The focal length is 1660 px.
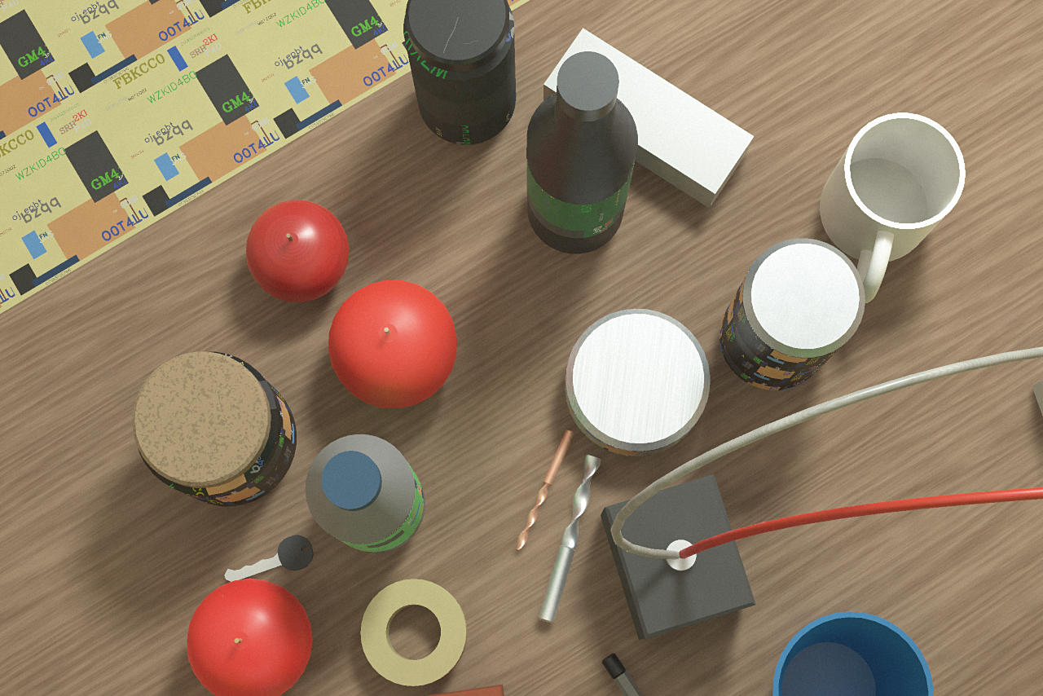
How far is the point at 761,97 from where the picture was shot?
1.04 metres

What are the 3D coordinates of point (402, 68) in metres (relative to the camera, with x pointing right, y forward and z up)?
(-0.143, 2.002, 0.338)

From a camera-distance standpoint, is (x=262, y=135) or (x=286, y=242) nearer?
(x=286, y=242)

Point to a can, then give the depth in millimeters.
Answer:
(791,314), 890 millimeters

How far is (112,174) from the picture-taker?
6.498 feet

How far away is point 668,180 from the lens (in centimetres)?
102.7

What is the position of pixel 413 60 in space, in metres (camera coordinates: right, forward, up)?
(-0.060, 0.919, 0.159)

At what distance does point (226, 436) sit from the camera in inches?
35.55

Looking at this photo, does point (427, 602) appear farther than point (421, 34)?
Yes

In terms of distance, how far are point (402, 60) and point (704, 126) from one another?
1056 mm

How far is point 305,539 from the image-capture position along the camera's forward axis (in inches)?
38.91

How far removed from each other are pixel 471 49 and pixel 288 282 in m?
0.18

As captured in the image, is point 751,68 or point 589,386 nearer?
point 589,386

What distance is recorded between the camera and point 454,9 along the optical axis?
89.9 cm

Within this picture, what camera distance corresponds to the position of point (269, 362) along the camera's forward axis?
1011 mm

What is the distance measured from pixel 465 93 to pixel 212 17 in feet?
3.82

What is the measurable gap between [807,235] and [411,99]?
260mm

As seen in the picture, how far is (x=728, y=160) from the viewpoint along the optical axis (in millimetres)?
998
